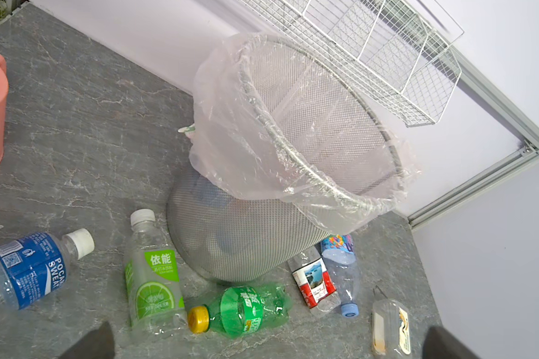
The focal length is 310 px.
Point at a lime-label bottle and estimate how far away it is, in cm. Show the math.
Location: (150, 257)
Opposite edges: (142, 209), (160, 334)
Span in pixels = sqrt((160 - 142)**2 + (334 - 209)**2) = 126 px
Actual span ~ 15.7 cm
Distance = focal length * actual span / span in pixels = 310 * 15.7 / 126 = 38.6 cm
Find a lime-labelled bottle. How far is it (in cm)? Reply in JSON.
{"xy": [240, 310], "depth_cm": 42.4}
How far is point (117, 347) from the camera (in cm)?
37.0
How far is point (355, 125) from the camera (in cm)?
49.8
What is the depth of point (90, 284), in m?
0.390
